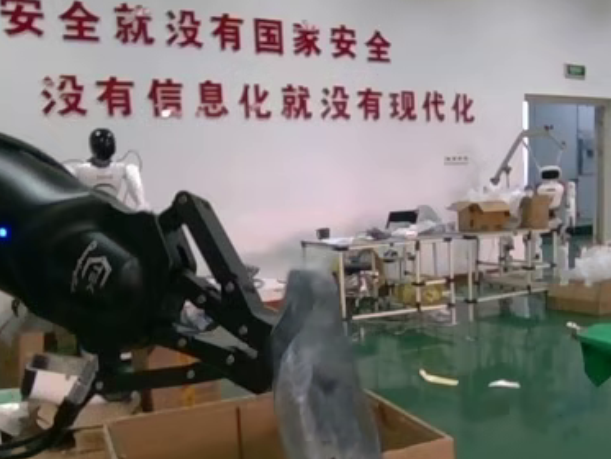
Operator: How far is the point at (x=608, y=194) from where the picture was taken in m?
Robot: 7.34 m.
Operator: Is the point at (x=485, y=163) at a shallower depth than the point at (x=520, y=351)? Reply YES or NO.
Robot: NO.
Operator: In this picture, how far from the camera is the point at (x=226, y=171) in m?
Robot: 5.45 m.
Operator: Estimate the true distance between the point at (x=15, y=94) and the point at (x=407, y=112). Measure in m.
Robot: 3.35 m.
Operator: the depth at the point at (x=15, y=94) in m?
Robot: 4.77 m.
Operator: Give an estimate of the distance between the point at (x=226, y=171) and the point at (x=608, y=194). Measure in m.
Robot: 4.57 m.
